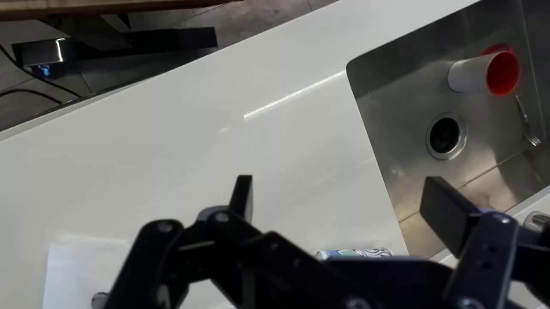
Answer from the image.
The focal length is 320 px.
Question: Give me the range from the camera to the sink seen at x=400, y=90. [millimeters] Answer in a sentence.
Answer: Seen from the camera, the sink seen at x=400, y=90 lies at a depth of 717 mm.

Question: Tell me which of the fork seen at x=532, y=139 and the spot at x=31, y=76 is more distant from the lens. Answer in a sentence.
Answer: Seen from the camera, of the fork seen at x=532, y=139 and the spot at x=31, y=76 the further one is the spot at x=31, y=76.

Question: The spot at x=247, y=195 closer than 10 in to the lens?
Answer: yes

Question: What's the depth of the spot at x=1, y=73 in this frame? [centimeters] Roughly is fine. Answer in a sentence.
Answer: Seen from the camera, the spot at x=1, y=73 lies at a depth of 105 cm.

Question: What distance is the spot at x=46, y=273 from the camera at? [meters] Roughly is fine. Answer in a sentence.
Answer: Seen from the camera, the spot at x=46, y=273 lies at a depth of 0.42 m.

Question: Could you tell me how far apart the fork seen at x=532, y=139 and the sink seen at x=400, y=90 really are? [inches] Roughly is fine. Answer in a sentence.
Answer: distance from the fork seen at x=532, y=139 to the sink seen at x=400, y=90 is roughly 17 in

